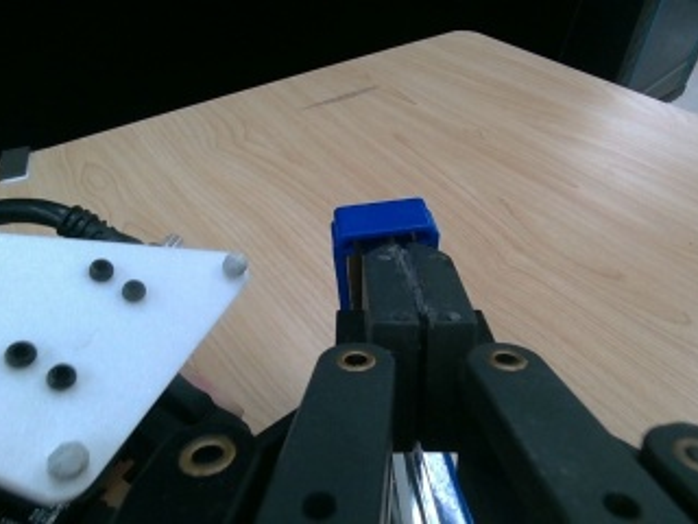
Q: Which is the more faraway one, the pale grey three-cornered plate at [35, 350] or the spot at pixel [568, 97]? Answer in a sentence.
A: Checking the pale grey three-cornered plate at [35, 350] against the spot at pixel [568, 97], the farther from the camera turns out to be the spot at pixel [568, 97].
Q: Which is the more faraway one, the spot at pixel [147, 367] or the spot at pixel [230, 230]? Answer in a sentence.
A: Checking the spot at pixel [147, 367] against the spot at pixel [230, 230], the farther from the camera turns out to be the spot at pixel [230, 230].
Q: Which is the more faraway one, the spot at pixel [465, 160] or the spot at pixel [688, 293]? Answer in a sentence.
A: Checking the spot at pixel [465, 160] against the spot at pixel [688, 293], the farther from the camera turns out to be the spot at pixel [465, 160].
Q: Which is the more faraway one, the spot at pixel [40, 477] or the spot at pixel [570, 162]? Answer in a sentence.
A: Checking the spot at pixel [40, 477] against the spot at pixel [570, 162], the farther from the camera turns out to be the spot at pixel [570, 162].
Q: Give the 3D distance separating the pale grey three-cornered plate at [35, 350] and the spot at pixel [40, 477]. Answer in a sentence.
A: The 3D distance between the pale grey three-cornered plate at [35, 350] and the spot at pixel [40, 477] comes to 1.9 centimeters.
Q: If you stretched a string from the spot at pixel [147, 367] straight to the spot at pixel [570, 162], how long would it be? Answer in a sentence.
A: Measured point to point, the spot at pixel [147, 367] and the spot at pixel [570, 162] are 36.5 centimeters apart.
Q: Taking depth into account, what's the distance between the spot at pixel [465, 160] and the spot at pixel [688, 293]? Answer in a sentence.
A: The distance of the spot at pixel [465, 160] from the spot at pixel [688, 293] is about 17.9 centimeters.
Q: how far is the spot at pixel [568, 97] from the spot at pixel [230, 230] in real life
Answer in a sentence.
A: Between the spot at pixel [230, 230] and the spot at pixel [568, 97], the distance is 34.9 centimeters.
